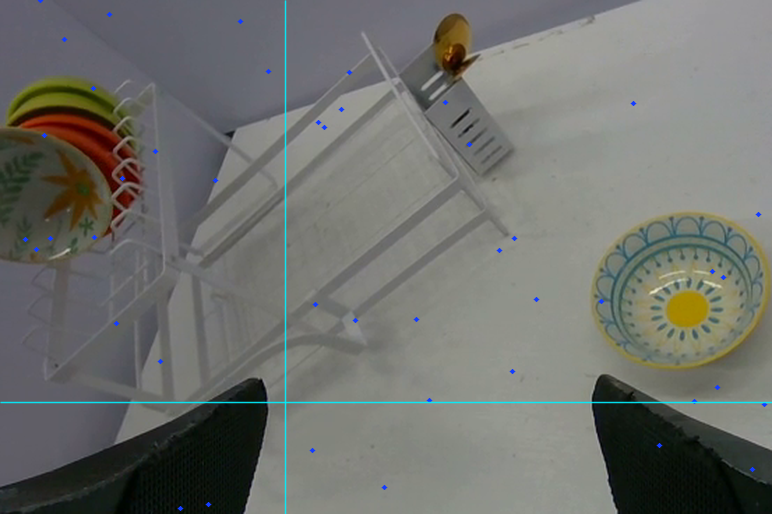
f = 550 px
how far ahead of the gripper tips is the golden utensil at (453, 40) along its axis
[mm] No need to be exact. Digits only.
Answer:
368
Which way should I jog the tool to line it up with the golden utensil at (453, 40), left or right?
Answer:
right
